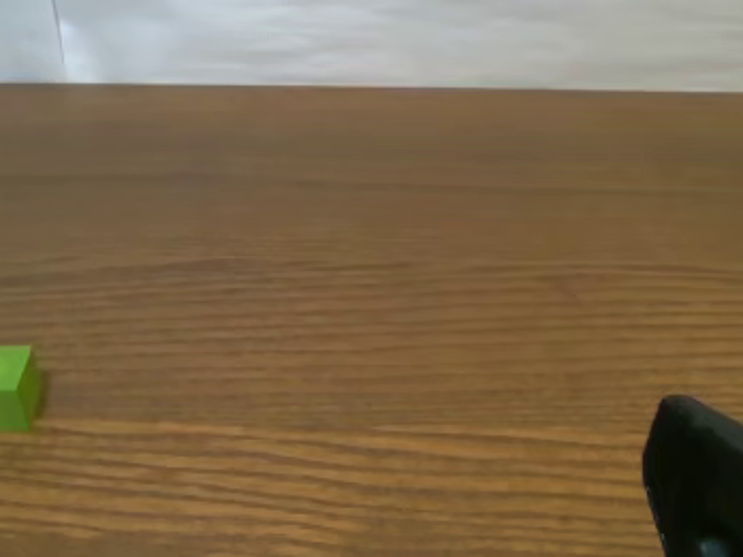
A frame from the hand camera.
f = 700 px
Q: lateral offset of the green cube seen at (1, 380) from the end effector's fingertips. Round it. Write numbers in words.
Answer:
left: fourteen centimetres
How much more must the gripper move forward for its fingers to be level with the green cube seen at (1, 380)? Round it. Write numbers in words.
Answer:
thirteen centimetres
